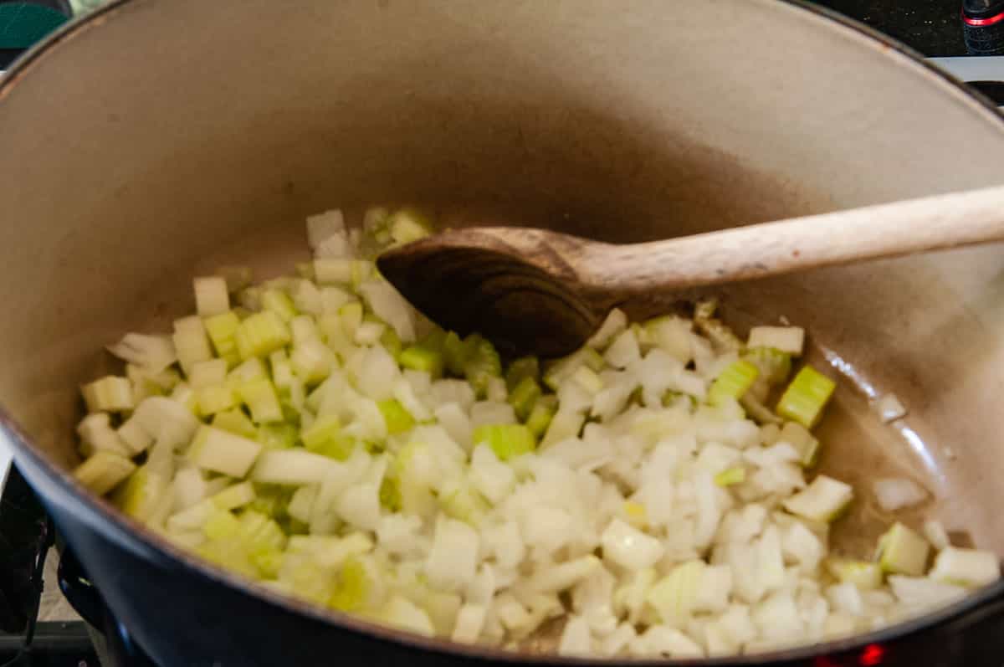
How distant is the pale green celery piece at pixel (222, 451) from the chopped vegetable pile at pixel (503, 469), in inches? roughly 2.6 inches
How distant is point (814, 137) from point (577, 405), in inches? roughly 3.6 inches
How distant is point (786, 26) from point (772, 61), in inches? roughly 0.4 inches
Under 20 inches from the camera, point (577, 405)? yes
In this image, is the pale green celery piece at pixel (222, 451) over 30 inches away from the camera? no
The chopped vegetable pile — depth, in inches? roughly 13.7 inches
How far away does point (786, 26) sit from the point where this was shot, in inches? roughly 13.9 inches
